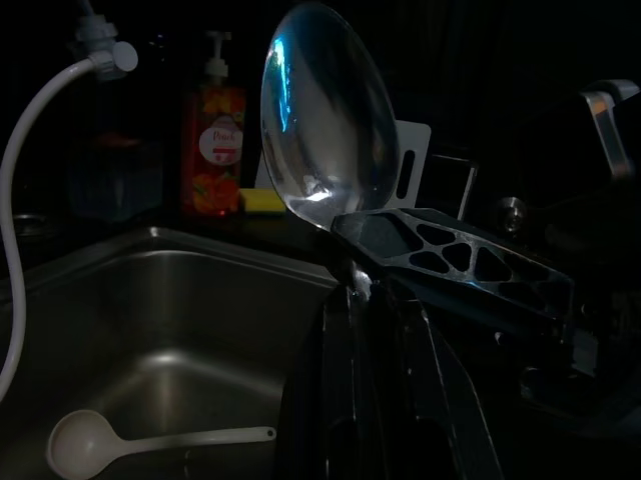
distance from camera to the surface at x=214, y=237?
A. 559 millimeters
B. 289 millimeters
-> A. 559 millimeters
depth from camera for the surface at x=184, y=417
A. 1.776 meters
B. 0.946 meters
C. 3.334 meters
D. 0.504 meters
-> D. 0.504 meters
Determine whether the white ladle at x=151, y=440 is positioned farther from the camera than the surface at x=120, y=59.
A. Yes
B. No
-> A. Yes
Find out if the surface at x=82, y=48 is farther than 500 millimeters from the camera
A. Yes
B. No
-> B. No
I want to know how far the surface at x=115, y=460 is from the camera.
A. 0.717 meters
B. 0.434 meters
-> B. 0.434 meters
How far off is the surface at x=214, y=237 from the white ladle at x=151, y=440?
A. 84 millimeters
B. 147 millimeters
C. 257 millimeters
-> C. 257 millimeters
